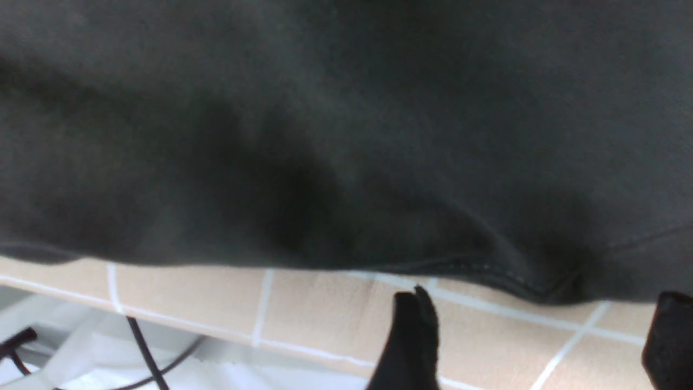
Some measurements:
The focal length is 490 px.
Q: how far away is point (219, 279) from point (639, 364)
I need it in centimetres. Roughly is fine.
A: 13 centimetres
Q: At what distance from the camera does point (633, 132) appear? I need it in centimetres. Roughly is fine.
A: 11 centimetres
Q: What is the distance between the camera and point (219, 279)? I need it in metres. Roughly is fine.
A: 0.15 metres
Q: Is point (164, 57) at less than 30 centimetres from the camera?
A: yes
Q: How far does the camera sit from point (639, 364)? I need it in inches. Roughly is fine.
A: 6 inches
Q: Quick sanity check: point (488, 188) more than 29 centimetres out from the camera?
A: no
